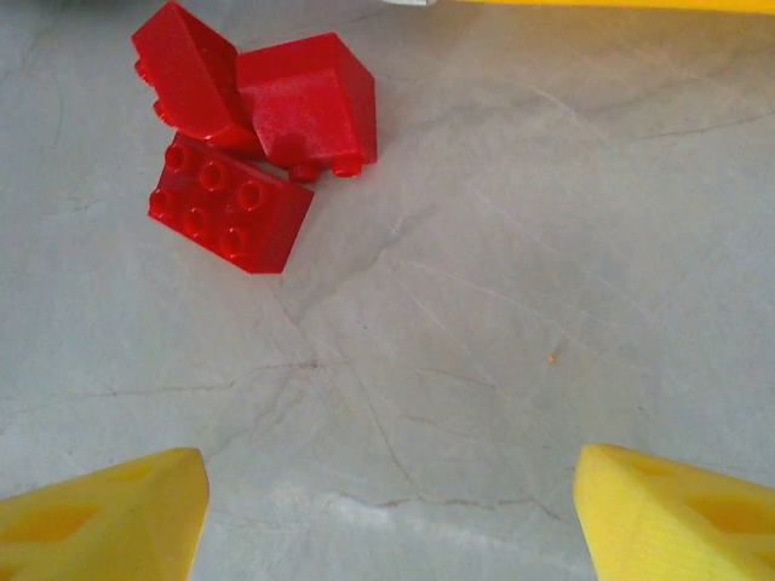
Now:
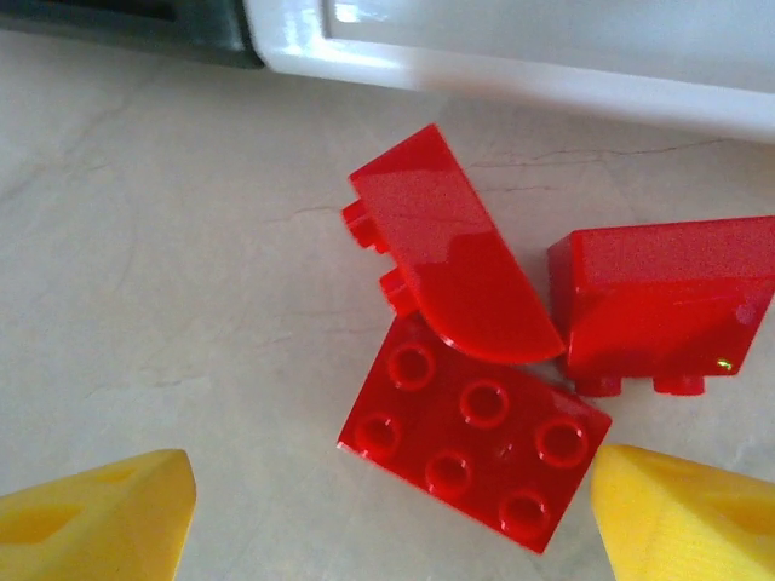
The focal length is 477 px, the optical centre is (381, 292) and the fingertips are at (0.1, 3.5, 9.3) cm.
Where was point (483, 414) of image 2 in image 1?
[212, 182]
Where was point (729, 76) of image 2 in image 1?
out of view
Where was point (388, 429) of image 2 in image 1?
[164, 196]
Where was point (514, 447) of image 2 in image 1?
[229, 202]
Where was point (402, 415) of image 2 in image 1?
[175, 190]
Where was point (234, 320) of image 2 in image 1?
[117, 162]
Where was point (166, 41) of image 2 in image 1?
out of view
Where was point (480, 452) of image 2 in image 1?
[213, 207]
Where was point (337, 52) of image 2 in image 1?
out of view
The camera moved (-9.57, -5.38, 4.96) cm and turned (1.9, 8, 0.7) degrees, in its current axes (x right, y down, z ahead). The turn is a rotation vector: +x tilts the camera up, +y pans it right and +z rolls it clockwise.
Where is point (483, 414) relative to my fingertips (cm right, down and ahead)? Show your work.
Same point in image 1: (212, 182)
Lens distortion: small
With the camera's turn undone = (212, 182) rotated by (-1.9, -8, -0.7) degrees = (133, 195)
Shift in x = 133 - 483 = -350 px
Pixels from centre = 133 - 381 = -248 px
Depth = (focal length * move right - pixels from centre * move ahead) / shift = (477 * (-9.57) - (-248) * 4.96) / (-350) = (-4564.89 - (-1230.08)) / (-350) = -3334.81 / (-350) = 9.5 cm
Right of the camera = (x - centre x) * depth / focal length = (483 - 381) * 9.5 / 477 = 2.0 cm
Down from the camera = (y - centre y) * depth / focal length = (414 - 292) * 9.5 / 477 = 2.4 cm
From the fingertips = (right, down, depth) - fingertips = (2.0, 2.4, 9.5) - (0.1, 3.5, 9.3) = (1.9, -1.1, 0.2) cm
Between the fingers? maybe
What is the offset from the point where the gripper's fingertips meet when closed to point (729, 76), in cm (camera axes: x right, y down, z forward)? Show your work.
Same point in image 1: out of view, so can't triangulate
Depth: about 7.3 cm
Right of the camera = (x - centre x) * depth / focal length = (729 - 381) * 7.3 / 477 = 5.3 cm
Down from the camera = (y - centre y) * depth / focal length = (76 - 292) * 7.3 / 477 = -3.3 cm
From the fingertips = (right, down, depth) - fingertips = (5.3, -3.3, 7.3) - (0.1, 3.5, 9.3) = (5.2, -6.8, -2.0) cm
Between the fingers? no
